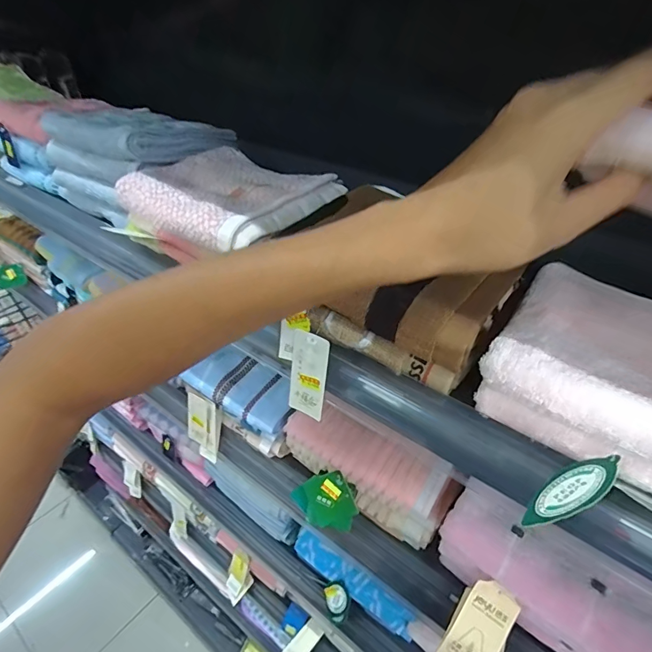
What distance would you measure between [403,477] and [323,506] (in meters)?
0.097

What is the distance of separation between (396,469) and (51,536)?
1.764 m

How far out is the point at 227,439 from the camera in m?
0.586

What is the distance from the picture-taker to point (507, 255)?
23.1 centimetres

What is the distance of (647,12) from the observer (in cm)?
78.3

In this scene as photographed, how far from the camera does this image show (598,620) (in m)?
0.338

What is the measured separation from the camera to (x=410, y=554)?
469 millimetres

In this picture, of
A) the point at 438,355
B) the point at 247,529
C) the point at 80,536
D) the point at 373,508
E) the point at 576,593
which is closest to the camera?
the point at 438,355

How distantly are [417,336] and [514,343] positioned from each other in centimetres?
6.1

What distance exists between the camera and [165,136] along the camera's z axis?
478 millimetres

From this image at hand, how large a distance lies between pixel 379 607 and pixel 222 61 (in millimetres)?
1412

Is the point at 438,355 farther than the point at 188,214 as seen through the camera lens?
No

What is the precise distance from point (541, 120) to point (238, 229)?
243mm

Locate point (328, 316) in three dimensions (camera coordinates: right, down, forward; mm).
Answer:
(2, -8, 344)

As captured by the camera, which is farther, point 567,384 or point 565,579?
point 565,579

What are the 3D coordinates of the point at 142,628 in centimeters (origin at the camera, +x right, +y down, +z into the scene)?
(-60.1, 98.8, 140.0)

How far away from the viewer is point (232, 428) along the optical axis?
1.863 ft

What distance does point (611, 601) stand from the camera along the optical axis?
344 millimetres

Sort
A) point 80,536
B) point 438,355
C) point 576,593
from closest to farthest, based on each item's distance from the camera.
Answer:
point 438,355 < point 576,593 < point 80,536

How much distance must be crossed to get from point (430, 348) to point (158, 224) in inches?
11.03

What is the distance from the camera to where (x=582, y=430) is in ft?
0.824

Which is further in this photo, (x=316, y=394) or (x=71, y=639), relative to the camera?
(x=71, y=639)

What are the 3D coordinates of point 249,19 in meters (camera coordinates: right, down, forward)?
(-0.226, -0.908, 1.268)
